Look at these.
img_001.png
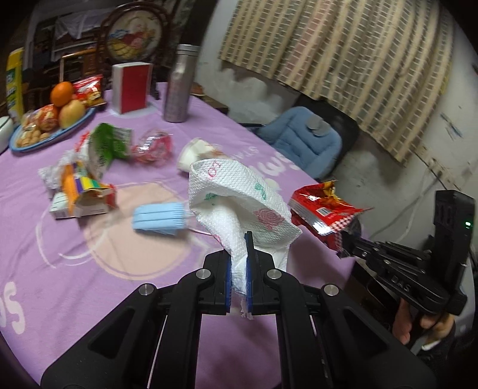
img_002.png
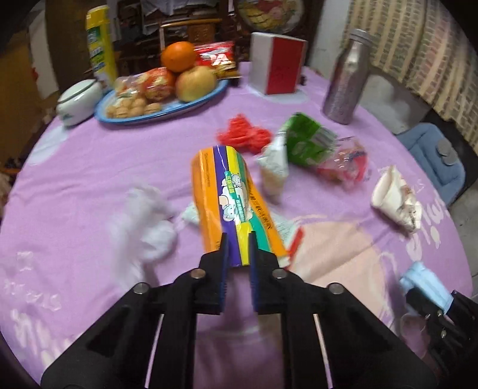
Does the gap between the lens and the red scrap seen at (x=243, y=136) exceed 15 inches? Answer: No.
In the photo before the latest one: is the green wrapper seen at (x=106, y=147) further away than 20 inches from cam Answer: No.
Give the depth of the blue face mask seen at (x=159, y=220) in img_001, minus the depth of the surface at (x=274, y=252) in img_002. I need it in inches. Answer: 2.9 inches.
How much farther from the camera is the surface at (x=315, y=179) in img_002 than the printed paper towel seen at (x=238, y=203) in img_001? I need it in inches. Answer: 4.3 inches.
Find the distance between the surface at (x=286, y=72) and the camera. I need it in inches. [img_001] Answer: 33.8 inches.
